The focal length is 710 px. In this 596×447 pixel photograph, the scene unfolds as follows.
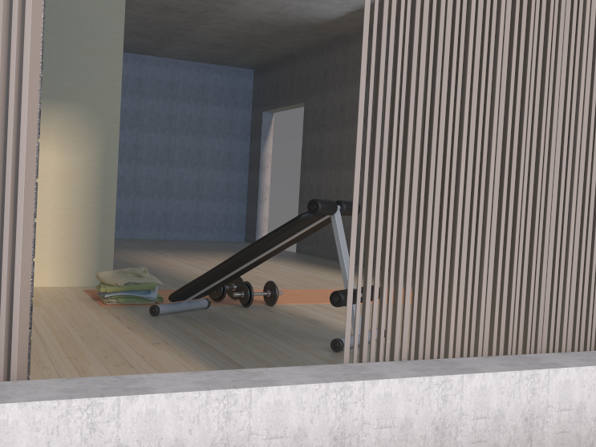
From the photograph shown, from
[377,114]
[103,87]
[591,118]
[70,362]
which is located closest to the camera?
[377,114]

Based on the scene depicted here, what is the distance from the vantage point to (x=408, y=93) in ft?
7.31

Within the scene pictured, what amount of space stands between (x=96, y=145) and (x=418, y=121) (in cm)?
355

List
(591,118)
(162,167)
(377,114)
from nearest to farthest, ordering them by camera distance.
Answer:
(377,114), (591,118), (162,167)

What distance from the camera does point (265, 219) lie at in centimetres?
1111

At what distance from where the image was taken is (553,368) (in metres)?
2.25

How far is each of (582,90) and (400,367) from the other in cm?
118

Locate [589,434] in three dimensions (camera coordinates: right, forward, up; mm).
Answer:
(936, 2328, -680)

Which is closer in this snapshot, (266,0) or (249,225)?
(266,0)

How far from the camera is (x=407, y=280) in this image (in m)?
2.24

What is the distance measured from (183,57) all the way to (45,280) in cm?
622

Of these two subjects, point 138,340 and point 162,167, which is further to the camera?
point 162,167

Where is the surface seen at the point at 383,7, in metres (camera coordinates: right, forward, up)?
(0.26, 2.15, 0.65)

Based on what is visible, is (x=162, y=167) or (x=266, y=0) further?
(x=162, y=167)

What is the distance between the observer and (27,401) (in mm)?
1557

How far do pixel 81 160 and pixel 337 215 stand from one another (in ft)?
7.66

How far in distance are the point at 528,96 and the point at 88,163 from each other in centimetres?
364

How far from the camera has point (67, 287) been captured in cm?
517

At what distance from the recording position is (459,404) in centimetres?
209

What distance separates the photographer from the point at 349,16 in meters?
7.81

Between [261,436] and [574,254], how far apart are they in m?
1.37

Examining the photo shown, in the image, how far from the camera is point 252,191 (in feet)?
36.9

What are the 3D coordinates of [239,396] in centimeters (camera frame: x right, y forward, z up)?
(-15, 178, -43)
